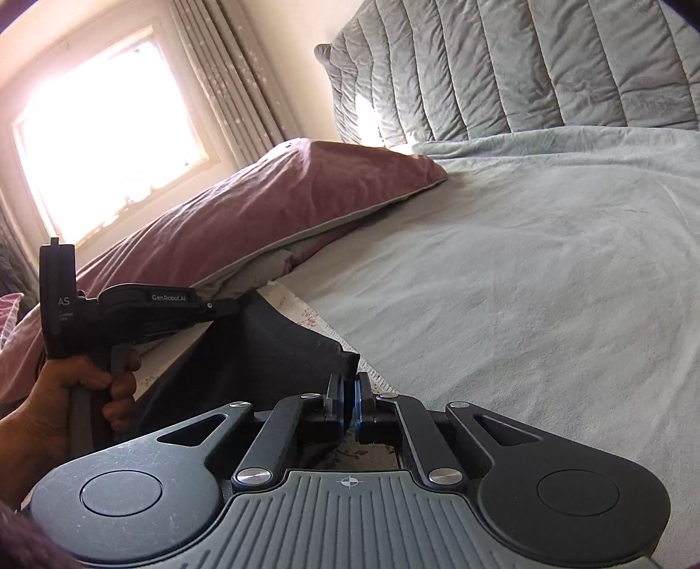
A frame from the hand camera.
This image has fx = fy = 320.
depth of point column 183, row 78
1.67 metres.
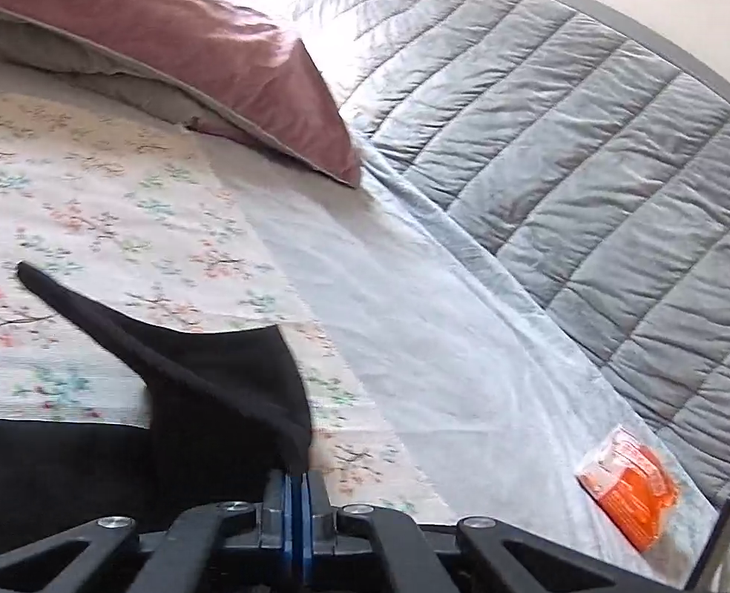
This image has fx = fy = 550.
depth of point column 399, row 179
1.10 metres.
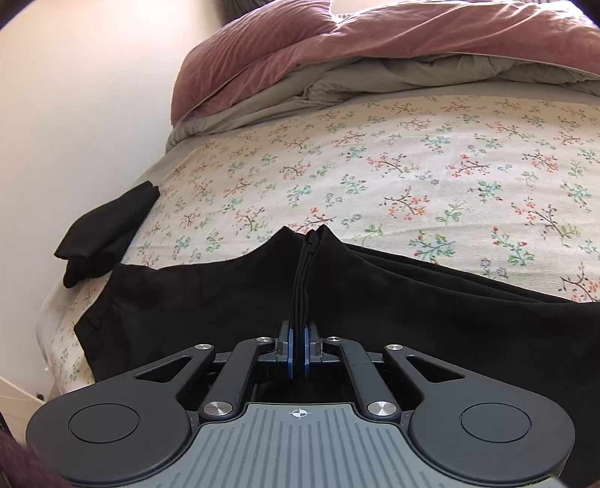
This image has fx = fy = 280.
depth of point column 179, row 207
0.54 metres.
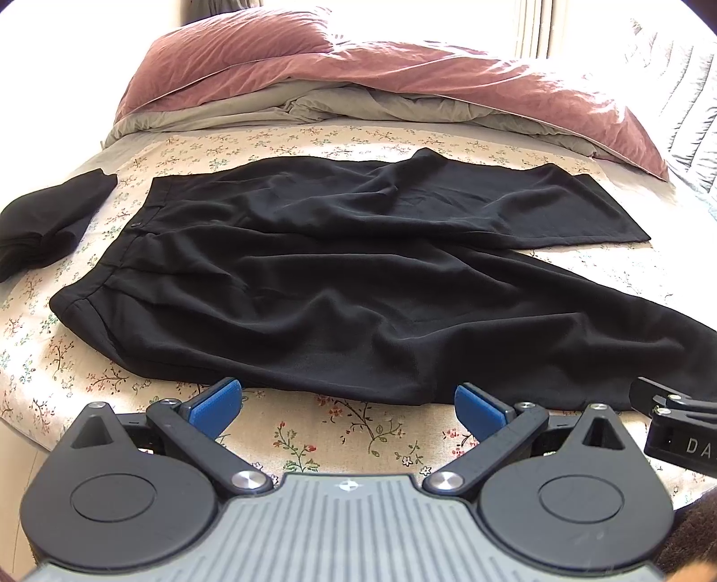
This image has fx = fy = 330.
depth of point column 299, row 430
0.25 metres.
